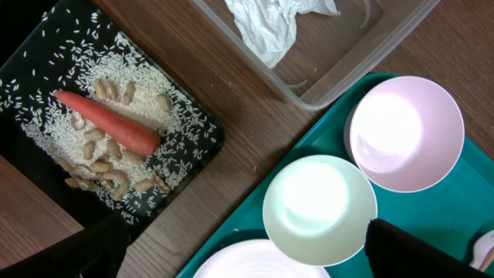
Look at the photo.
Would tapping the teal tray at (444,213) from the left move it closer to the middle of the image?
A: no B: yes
A
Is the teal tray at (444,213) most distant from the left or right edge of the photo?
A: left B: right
A
